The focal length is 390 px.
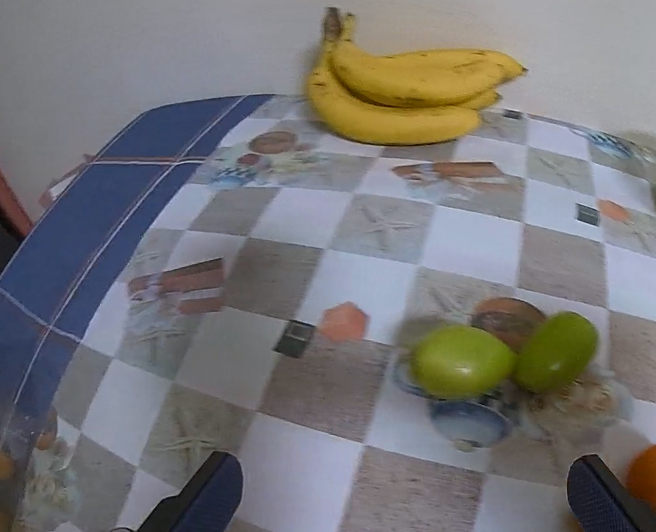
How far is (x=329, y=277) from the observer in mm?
261

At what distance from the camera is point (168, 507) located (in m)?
0.074

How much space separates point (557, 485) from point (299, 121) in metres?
0.404

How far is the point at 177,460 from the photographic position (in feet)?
0.652

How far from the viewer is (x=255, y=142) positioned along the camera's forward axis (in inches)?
15.63

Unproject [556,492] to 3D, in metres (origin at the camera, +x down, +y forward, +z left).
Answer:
(0.112, 0.148, -0.113)

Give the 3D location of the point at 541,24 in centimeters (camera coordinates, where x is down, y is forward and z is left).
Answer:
(-25.9, 30.0, -19.3)

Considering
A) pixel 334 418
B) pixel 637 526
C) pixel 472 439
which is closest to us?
pixel 637 526

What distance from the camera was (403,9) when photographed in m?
0.351

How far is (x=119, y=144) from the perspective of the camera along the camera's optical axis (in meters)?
0.504

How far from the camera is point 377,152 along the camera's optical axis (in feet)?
1.148

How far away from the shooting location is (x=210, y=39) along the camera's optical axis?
453 mm

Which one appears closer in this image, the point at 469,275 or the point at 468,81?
the point at 469,275

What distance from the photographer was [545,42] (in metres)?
0.311

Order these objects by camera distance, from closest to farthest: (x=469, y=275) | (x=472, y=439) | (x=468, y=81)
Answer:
1. (x=472, y=439)
2. (x=469, y=275)
3. (x=468, y=81)

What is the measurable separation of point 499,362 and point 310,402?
105 millimetres

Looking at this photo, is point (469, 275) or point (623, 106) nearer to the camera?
point (469, 275)

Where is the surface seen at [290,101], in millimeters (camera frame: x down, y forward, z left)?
(-203, 453, 52)

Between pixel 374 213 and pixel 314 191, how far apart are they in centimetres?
6.0

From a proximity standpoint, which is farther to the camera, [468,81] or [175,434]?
[468,81]

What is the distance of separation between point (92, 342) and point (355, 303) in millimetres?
212

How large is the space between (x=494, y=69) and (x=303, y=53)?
8.98 inches

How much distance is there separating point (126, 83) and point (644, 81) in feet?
2.342
